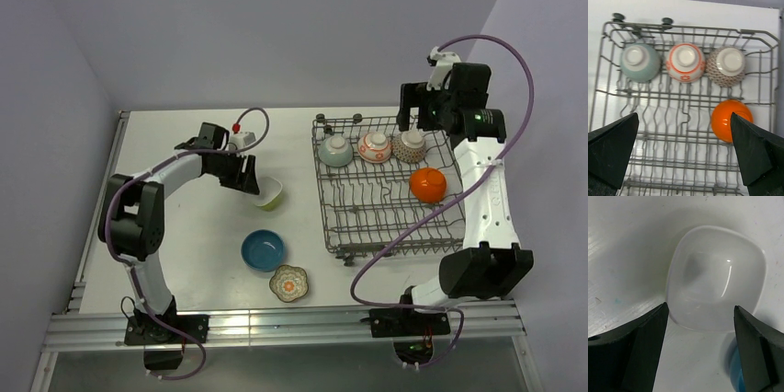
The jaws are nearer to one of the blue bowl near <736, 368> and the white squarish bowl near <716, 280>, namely the white squarish bowl.
